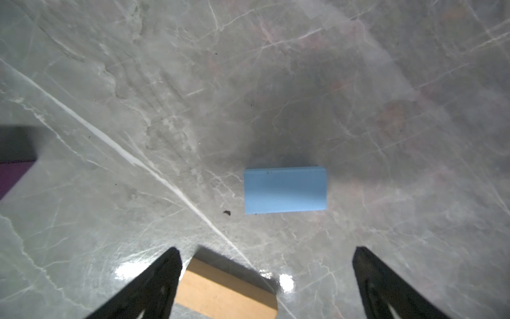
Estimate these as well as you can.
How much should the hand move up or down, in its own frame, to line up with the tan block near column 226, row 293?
5.6 cm down

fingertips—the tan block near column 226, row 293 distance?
6.5 cm

